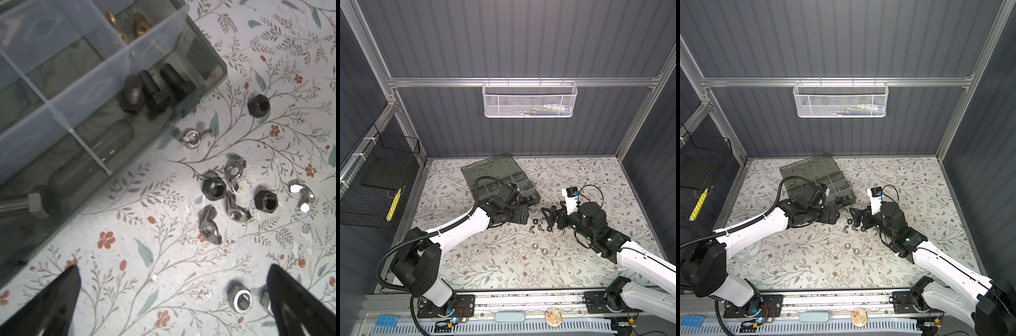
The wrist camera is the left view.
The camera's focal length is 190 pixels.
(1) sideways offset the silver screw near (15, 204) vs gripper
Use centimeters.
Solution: 12.7 centimeters to the left.
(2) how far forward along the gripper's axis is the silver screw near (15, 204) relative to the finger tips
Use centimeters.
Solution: 6.1 centimeters.
